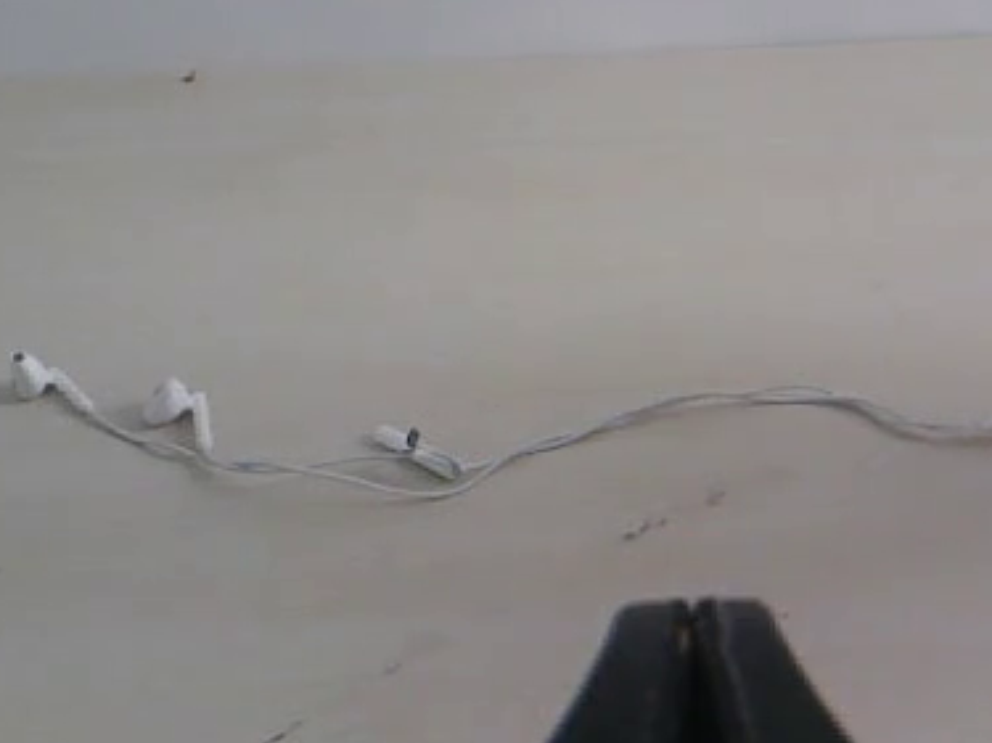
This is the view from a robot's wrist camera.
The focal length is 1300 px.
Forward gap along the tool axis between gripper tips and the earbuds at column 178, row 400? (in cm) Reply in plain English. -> In the gripper's forward direction, the gap from the tips to the earbuds at column 178, row 400 measures 31.7 cm.
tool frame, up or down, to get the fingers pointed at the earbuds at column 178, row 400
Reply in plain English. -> In gripper coordinates, the vertical direction toward the earbuds at column 178, row 400 is down.
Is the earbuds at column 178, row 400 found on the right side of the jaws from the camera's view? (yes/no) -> no
